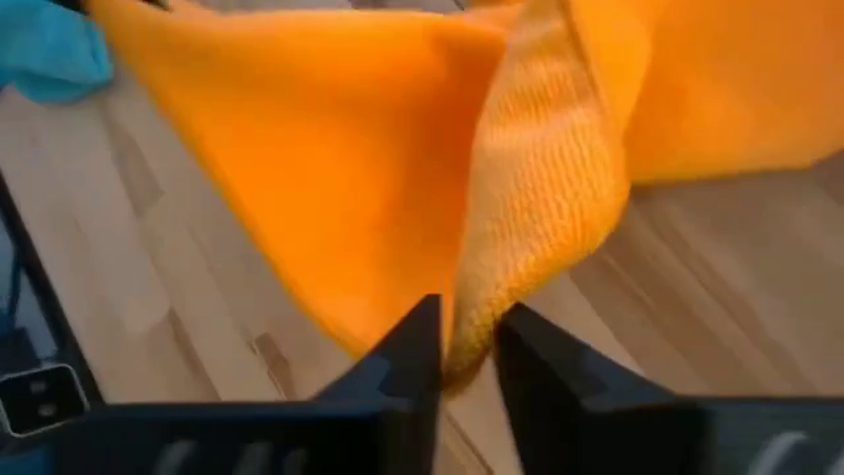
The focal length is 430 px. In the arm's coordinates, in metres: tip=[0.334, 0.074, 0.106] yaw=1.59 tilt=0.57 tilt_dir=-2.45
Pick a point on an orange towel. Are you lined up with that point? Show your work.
Orange towel: at (470, 335)
Spot straight below the gripper: (467, 311)
Offset right in the picture ≈ 0.006 m
Offset up in the picture ≈ -0.003 m
Picture right, in the arm's axes = (cos(yaw), sin(yaw)) = (cos(1.59), sin(1.59)) = (-0.019, 1.000)
Picture up, in the arm's axes = (-sin(yaw), cos(yaw)) = (-1.000, -0.019)
Move = offset right × picture right + offset up × picture up = 0.006 × (-0.019, 1.000) + (-0.003) × (-1.000, -0.019) = (0.003, 0.006) m
Target = tip + move = (0.334, 0.074) + (0.003, 0.006) = (0.337, 0.080) m
Distance to move = √(0.003² + 0.006²) = 0.007 m
Lined up (within 0.02 m)? 0.007 < 0.02, so yes
